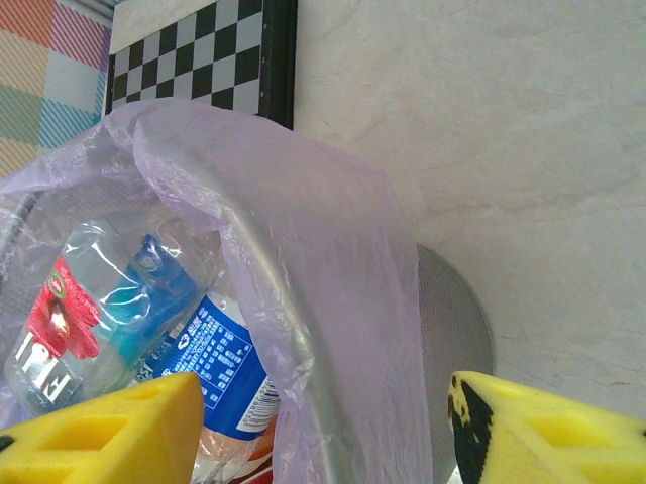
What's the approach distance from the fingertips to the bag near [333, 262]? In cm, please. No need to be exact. approximately 3 cm
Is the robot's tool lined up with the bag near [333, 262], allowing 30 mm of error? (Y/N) Y
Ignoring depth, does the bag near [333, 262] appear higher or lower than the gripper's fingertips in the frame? higher
